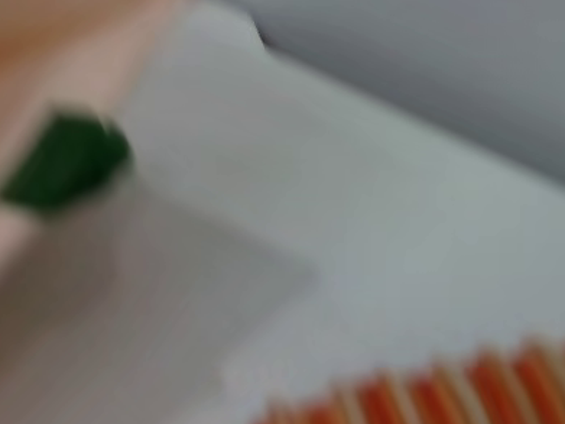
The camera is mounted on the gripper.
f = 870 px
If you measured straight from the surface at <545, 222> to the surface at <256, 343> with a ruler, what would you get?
The direct distance between the surface at <545, 222> and the surface at <256, 343> works out to 152 millimetres.
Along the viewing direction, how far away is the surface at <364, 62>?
The surface at <364, 62> has a depth from the camera of 525 millimetres.
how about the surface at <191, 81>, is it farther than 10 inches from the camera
yes
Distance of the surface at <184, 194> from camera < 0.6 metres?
yes
